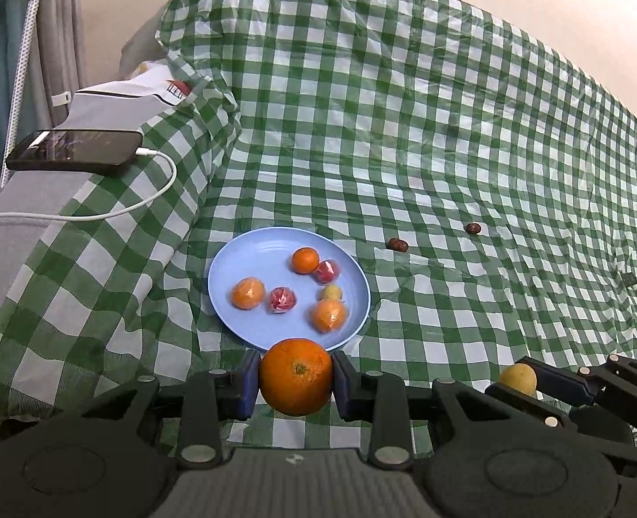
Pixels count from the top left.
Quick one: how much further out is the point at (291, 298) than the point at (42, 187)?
0.15 m
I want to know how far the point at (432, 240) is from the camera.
0.56 m
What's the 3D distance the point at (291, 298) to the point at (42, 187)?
0.30 m
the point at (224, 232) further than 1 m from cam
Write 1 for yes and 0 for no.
0
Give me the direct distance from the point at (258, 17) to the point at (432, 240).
0.55 m
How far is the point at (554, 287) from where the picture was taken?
0.54 m
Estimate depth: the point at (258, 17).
0.52 m
